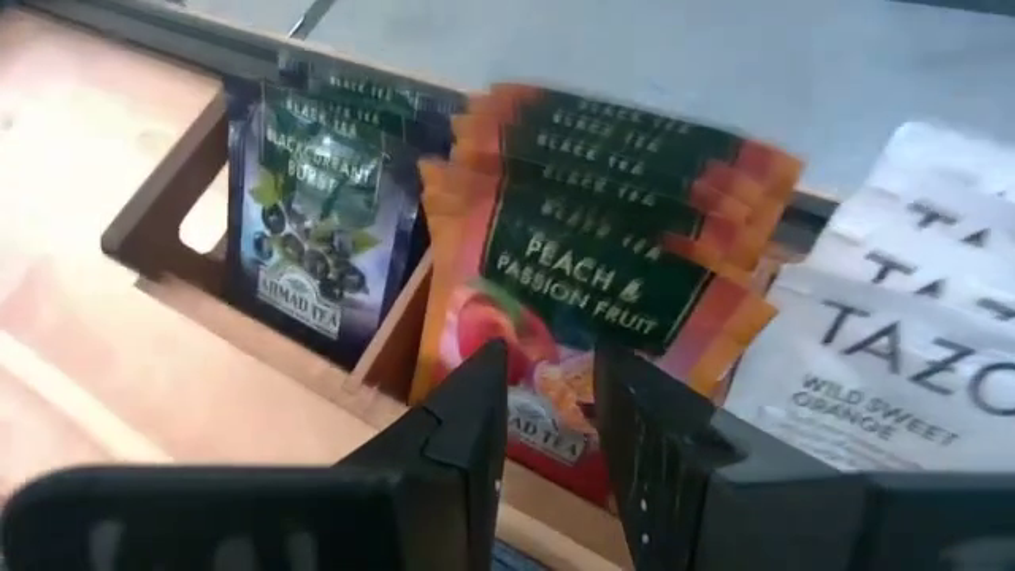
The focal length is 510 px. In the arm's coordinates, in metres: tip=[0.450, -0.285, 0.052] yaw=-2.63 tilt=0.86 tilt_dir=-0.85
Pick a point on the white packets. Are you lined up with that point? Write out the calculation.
White packets: at (896, 340)
Spot straight below the gripper: (560, 379)
Gap right in the picture ≈ 0.060 m
Gap up in the picture ≈ -0.001 m
Picture right, in the arm's axes = (cos(yaw), sin(yaw)) = (cos(-2.63), sin(-2.63)) = (-0.872, -0.490)
Picture up, in the arm's axes = (-sin(yaw), cos(yaw)) = (0.490, -0.872)
Move = gap right * picture right + gap up * picture up = 0.060 * (-0.872, -0.490) + (-0.001) * (0.490, -0.872) = (-0.053, -0.029) m
Target = tip + move = (0.450, -0.285) + (-0.053, -0.029) = (0.397, -0.314) m
Length of the move = sqrt((-0.053)^2 + (-0.029)^2) = 0.060 m
Lined up (within 0.02 m)? 0.060 >= 0.02, so no
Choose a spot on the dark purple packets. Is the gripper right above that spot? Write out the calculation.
Dark purple packets: at (319, 214)
Spot straight below the gripper: (560, 379)
Gap right in the picture ≈ -0.069 m
Gap up in the picture ≈ 0.054 m
Picture right, in the arm's axes = (cos(yaw), sin(yaw)) = (cos(-2.63), sin(-2.63)) = (-0.872, -0.490)
Picture up, in the arm's axes = (-sin(yaw), cos(yaw)) = (0.490, -0.872)
Move = gap right * picture right + gap up * picture up = -0.069 * (-0.872, -0.490) + 0.054 * (0.490, -0.872) = (0.087, -0.013) m
Target = tip + move = (0.450, -0.285) + (0.087, -0.013) = (0.537, -0.298) m
Length of the move = sqrt(0.087^2 + (-0.013)^2) = 0.088 m
Lined up (within 0.02 m)? 0.088 >= 0.02, so no
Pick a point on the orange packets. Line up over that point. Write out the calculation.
Orange packets: at (611, 286)
Spot straight below the gripper: (560, 379)
Gap right in the picture ≈ 0.012 m
Gap up in the picture ≈ 0.015 m
Picture right, in the arm's axes = (cos(yaw), sin(yaw)) = (cos(-2.63), sin(-2.63)) = (-0.872, -0.490)
Picture up, in the arm's axes = (-sin(yaw), cos(yaw)) = (0.490, -0.872)
Move = gap right * picture right + gap up * picture up = 0.012 * (-0.872, -0.490) + 0.015 * (0.490, -0.872) = (-0.003, -0.019) m
Target = tip + move = (0.450, -0.285) + (-0.003, -0.019) = (0.447, -0.304) m
Length of the move = sqrt((-0.003)^2 + (-0.019)^2) = 0.019 m
Lined up before the move (within 0.02 m)? 0.019 < 0.02, so yes
